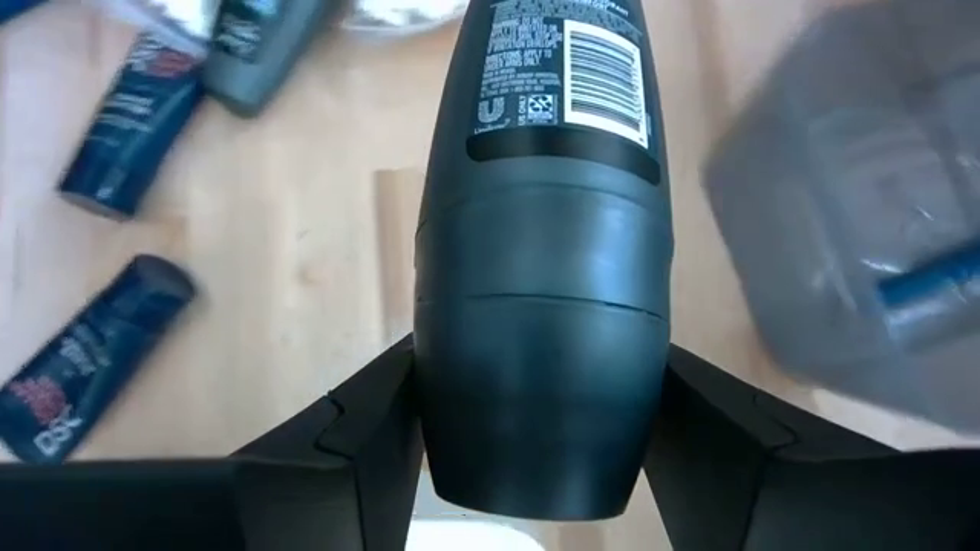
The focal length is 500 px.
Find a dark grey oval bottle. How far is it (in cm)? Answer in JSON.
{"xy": [545, 238], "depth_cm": 7.2}
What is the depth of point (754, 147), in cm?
23.8
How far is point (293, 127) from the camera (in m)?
0.239
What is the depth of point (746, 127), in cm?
23.9
